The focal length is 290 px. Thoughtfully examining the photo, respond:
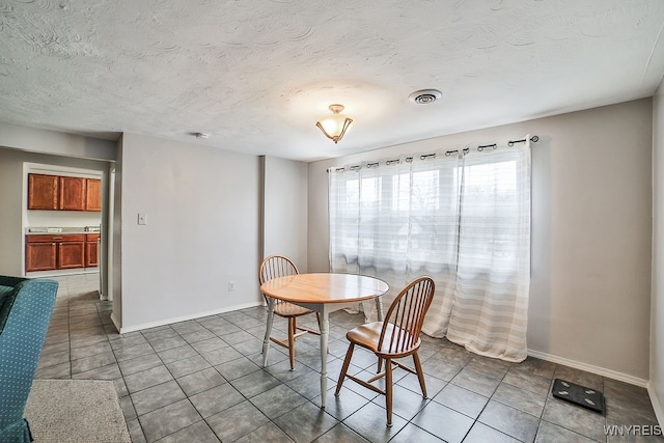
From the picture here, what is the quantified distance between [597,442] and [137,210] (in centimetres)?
433

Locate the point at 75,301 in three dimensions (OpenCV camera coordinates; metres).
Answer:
(-3.93, 1.22, 4.49)

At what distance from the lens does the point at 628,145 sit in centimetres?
231

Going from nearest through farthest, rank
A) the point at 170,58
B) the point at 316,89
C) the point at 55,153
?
1. the point at 170,58
2. the point at 316,89
3. the point at 55,153

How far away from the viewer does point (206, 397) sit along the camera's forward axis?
2090mm

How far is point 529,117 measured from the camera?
270 centimetres

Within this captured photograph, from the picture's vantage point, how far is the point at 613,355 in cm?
236

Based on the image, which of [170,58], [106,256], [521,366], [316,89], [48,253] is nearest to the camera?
[170,58]

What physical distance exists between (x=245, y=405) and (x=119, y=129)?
9.90 ft

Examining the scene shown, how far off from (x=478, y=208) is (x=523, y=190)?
1.36 ft

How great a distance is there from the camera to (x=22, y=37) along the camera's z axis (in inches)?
60.1

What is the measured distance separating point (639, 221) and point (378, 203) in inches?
94.4

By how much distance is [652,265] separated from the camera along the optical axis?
7.22 feet

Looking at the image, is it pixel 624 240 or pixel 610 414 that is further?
pixel 624 240

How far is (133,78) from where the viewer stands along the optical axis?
200 centimetres

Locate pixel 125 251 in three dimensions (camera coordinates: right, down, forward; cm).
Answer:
(-231, 34, 328)

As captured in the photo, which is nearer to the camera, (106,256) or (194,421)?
(194,421)

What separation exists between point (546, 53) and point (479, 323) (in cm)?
236

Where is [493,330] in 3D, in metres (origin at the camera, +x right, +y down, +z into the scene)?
(1.57, 1.06, 2.85)

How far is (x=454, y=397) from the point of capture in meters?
2.12

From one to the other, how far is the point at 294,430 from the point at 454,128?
2.99 metres

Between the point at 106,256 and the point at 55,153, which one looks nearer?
the point at 55,153

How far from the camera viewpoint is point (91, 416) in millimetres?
1872
